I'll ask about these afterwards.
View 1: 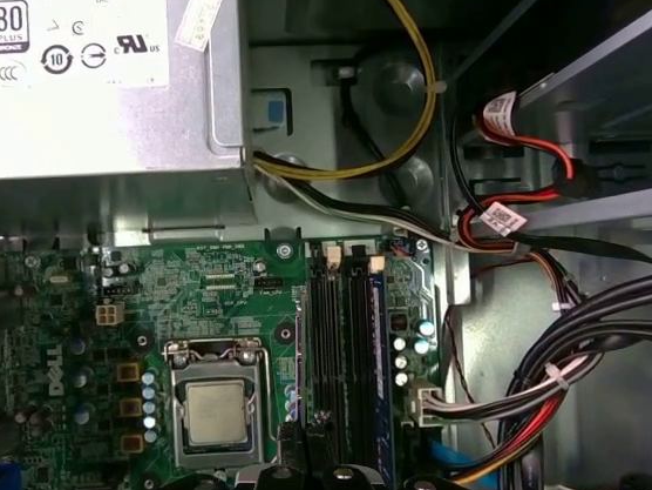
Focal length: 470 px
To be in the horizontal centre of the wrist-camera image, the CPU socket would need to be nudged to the right.
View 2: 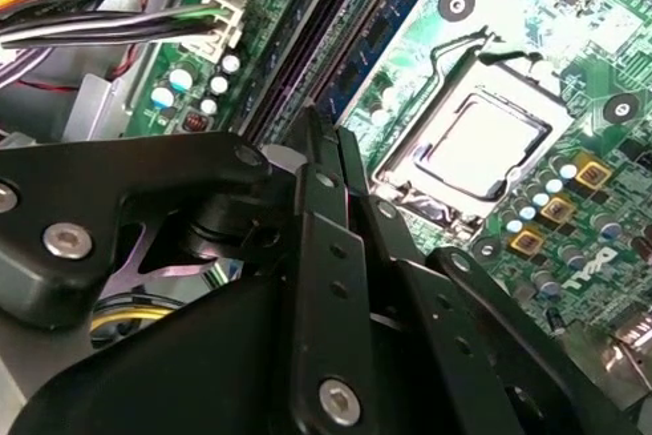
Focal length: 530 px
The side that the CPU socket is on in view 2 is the right.
